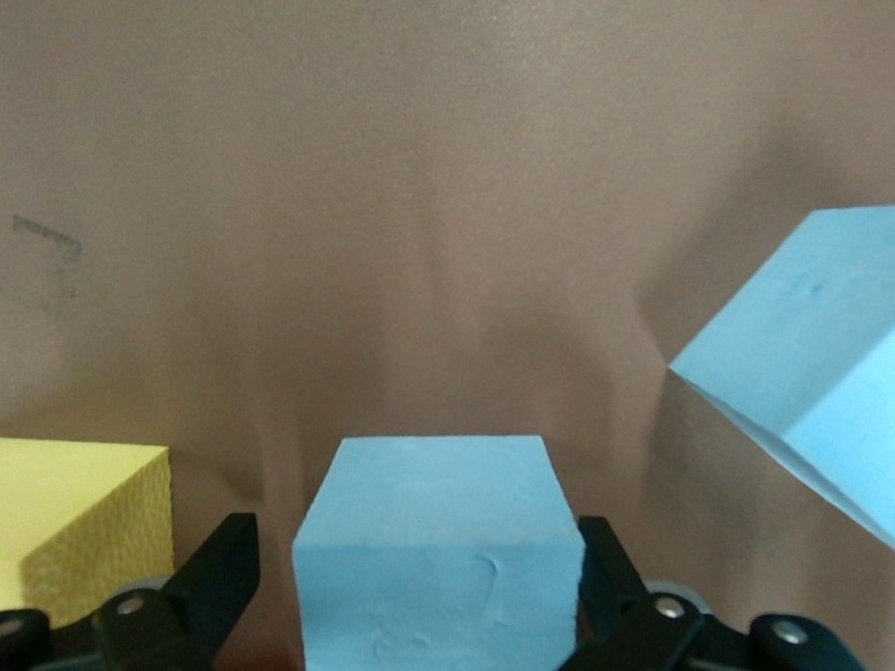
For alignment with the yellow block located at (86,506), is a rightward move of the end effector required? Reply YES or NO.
NO

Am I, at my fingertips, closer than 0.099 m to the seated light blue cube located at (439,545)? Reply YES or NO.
YES

